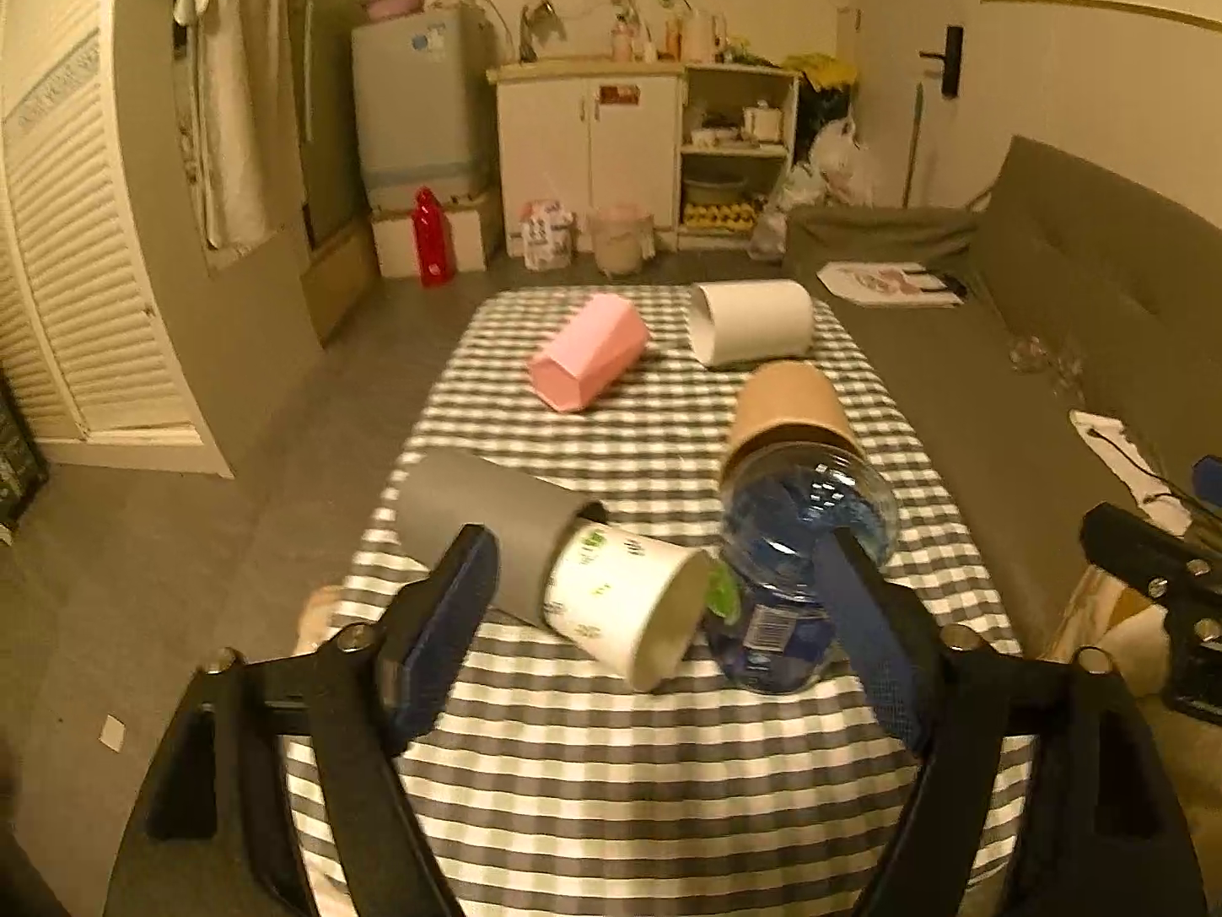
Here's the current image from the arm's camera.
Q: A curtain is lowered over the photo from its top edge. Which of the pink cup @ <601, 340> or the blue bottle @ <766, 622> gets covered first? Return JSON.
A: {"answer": "the pink cup"}
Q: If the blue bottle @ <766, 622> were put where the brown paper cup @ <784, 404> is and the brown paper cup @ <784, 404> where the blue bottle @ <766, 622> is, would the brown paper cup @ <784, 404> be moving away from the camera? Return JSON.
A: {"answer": "no"}
